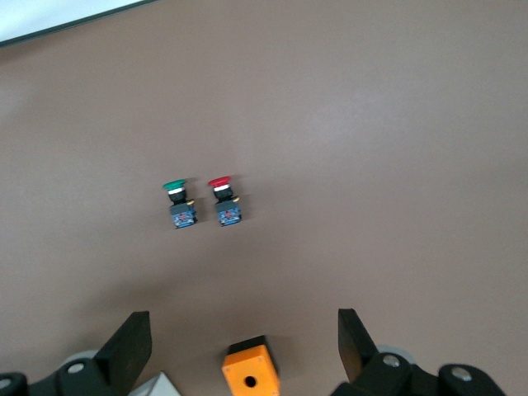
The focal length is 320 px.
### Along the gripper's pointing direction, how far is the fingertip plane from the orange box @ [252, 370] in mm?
about 331mm

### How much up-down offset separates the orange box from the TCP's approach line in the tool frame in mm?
263mm down

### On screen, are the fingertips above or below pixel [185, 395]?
above

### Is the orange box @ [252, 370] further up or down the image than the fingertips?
down

